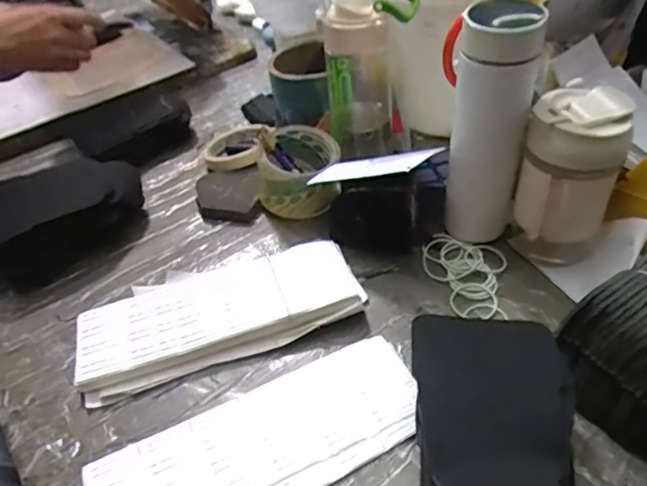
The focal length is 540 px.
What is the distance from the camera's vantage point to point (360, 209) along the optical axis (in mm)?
557

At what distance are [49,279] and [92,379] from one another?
0.164m

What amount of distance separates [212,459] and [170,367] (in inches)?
3.80

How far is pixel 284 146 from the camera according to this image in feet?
1.994

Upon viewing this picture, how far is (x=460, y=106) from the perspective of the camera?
47.3 centimetres

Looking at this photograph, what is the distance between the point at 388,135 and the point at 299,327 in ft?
0.828

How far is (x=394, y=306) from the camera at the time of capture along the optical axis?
51.5 cm

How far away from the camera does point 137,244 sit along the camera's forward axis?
0.605 m

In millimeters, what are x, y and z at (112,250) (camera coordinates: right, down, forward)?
(-233, 9, 596)

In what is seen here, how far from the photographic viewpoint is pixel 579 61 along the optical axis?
529mm

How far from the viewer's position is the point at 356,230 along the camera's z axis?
21.93 inches

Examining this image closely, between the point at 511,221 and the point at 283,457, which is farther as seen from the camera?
the point at 511,221

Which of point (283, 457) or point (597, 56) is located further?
point (597, 56)

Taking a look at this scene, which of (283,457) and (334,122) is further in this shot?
(334,122)

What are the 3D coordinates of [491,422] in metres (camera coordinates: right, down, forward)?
(0.108, 0.115, 0.348)

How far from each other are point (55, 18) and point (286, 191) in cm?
31.8

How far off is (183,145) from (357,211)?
0.309 meters

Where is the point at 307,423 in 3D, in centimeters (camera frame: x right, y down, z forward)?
(-1.3, 14.4, 43.2)

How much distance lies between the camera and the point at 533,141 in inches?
17.91

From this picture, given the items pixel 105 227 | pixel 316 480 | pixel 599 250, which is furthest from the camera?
pixel 105 227

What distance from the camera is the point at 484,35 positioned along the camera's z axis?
0.417 meters

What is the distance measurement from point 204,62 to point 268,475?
69.0 cm

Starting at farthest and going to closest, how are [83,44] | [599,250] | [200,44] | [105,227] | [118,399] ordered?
[200,44]
[83,44]
[105,227]
[599,250]
[118,399]
